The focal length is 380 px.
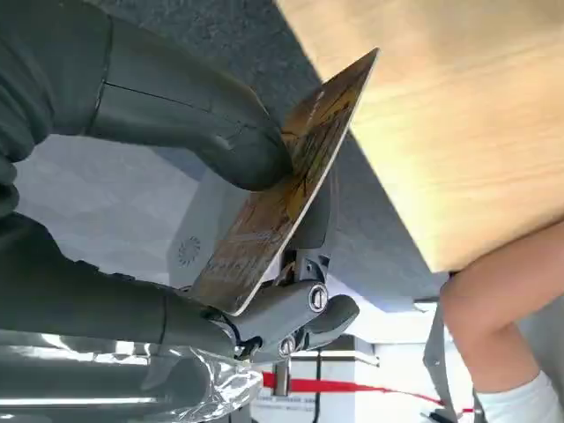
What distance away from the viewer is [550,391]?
55.7 cm

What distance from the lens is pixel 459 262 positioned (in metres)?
0.496

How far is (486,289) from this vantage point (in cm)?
46.2

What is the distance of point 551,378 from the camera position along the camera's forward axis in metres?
0.615

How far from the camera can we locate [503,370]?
53.2 centimetres

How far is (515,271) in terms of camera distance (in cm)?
42.4

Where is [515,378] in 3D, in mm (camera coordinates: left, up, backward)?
(-331, -236, -535)

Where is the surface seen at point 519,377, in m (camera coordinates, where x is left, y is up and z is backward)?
(-0.336, -0.235, -0.535)

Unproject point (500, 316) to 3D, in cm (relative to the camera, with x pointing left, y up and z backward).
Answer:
(-27.1, -13.0, -47.0)

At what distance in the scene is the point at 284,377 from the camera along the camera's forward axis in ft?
4.161

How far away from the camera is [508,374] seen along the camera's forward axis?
20.98 inches

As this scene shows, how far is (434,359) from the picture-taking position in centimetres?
304.2
